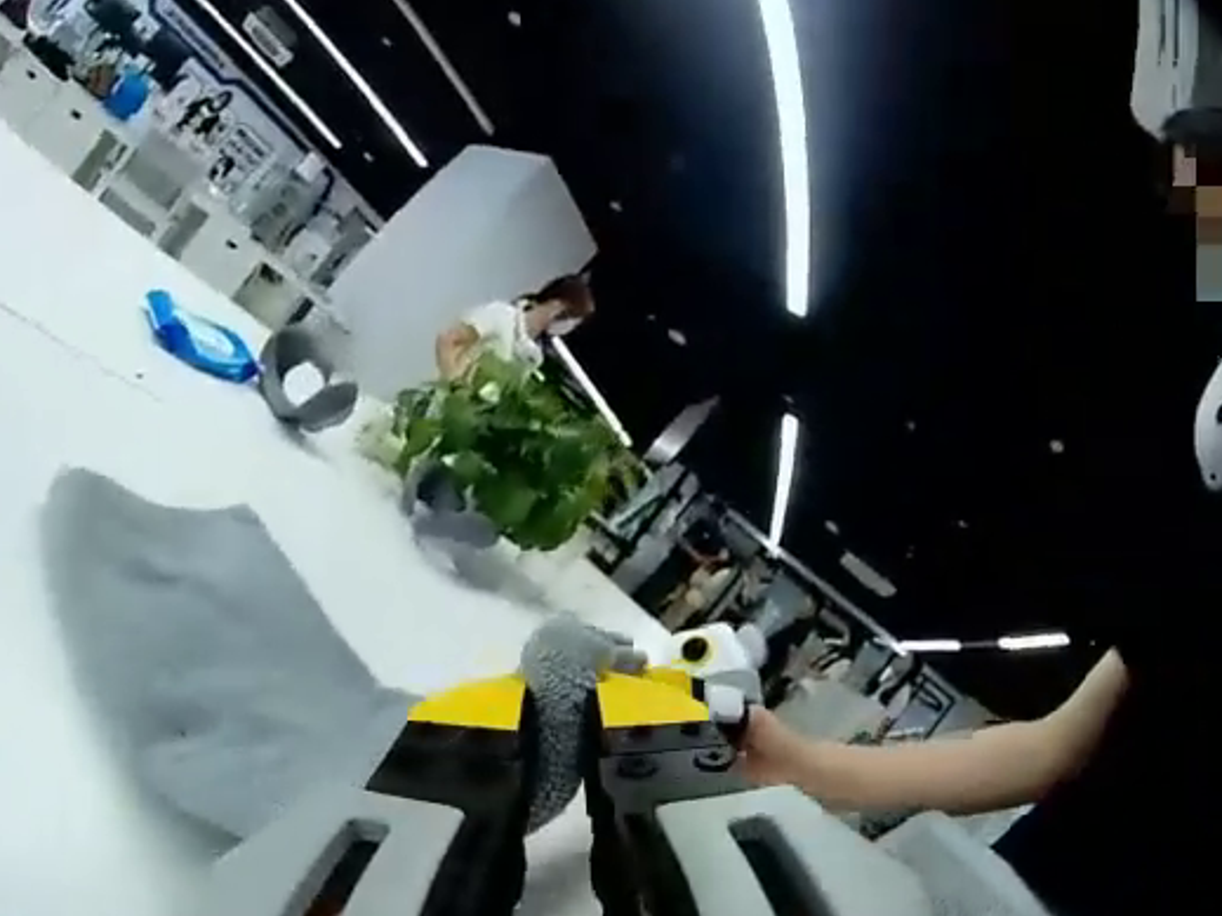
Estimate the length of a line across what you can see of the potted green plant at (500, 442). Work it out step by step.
True span ≈ 36.8 cm
Edge pixels: (413, 389), (602, 504)
Span in the image = √((602 − 413)² + (504 − 389)²) = 221 px
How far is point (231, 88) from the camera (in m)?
3.69
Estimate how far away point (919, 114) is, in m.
1.32
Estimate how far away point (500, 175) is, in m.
3.41
